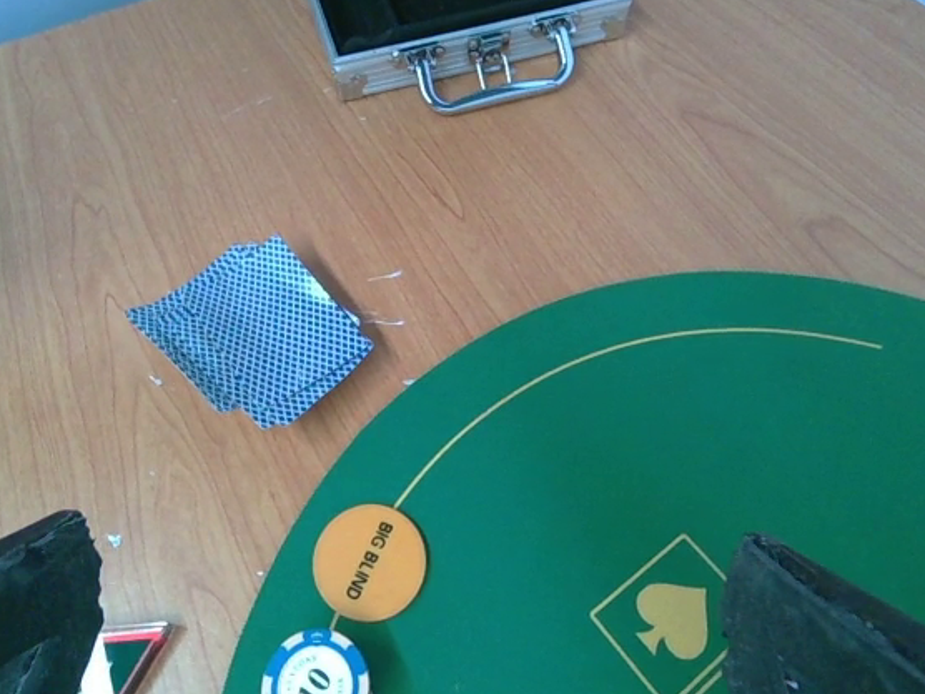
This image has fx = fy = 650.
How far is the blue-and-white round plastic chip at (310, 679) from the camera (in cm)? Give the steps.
Physical size ≈ 4.0 cm
Edge pixels: (262, 679), (368, 679)
Size in the image = 368 - 262 = 106 px
Distance from the camera = focal length × physical size / size in the image = 650 × 4.0 / 106 = 24.5 cm
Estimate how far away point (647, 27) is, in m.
0.460
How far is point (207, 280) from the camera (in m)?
0.344
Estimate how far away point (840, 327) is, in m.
0.326
